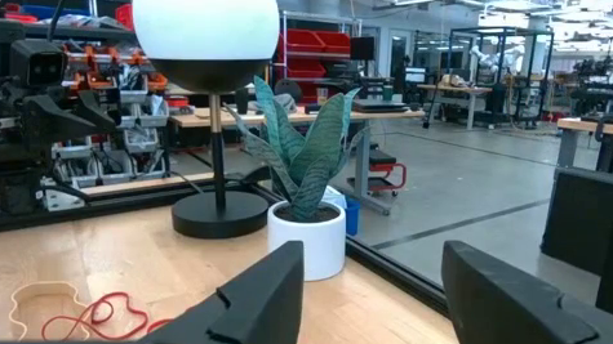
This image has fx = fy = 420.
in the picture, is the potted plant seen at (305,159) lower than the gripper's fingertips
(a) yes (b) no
(b) no

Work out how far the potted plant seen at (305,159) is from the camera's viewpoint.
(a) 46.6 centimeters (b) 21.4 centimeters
(a) 46.6 centimeters

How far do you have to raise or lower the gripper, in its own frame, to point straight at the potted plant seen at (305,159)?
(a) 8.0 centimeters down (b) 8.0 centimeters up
(a) 8.0 centimeters down

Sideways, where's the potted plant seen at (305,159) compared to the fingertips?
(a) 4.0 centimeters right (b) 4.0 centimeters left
(b) 4.0 centimeters left

